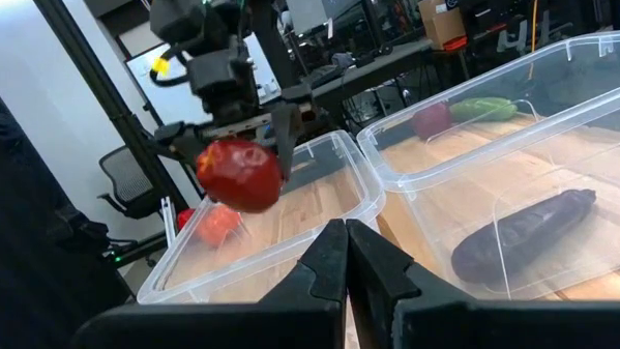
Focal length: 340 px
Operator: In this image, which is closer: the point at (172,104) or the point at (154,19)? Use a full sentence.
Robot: When the point at (172,104) and the point at (154,19) are compared by distance to the camera, the closer is the point at (154,19).
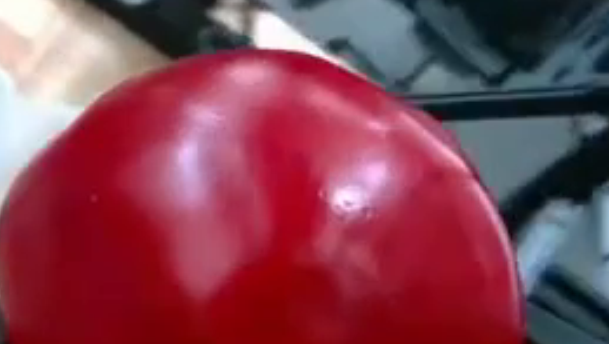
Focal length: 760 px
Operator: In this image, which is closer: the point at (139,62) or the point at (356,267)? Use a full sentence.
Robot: When the point at (139,62) and the point at (356,267) are compared by distance to the camera, the closer is the point at (356,267).
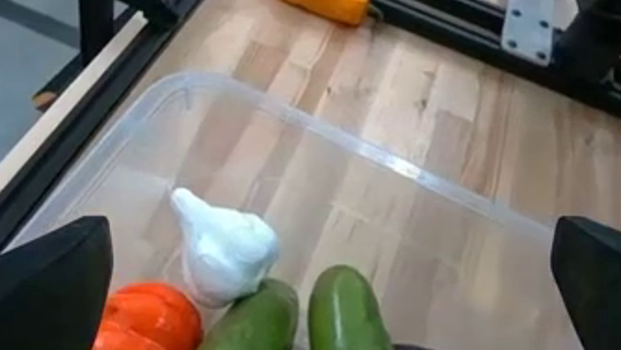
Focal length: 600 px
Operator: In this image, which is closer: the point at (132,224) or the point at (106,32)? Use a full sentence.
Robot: When the point at (132,224) and the point at (106,32) are compared by distance to the camera, the closer is the point at (132,224).
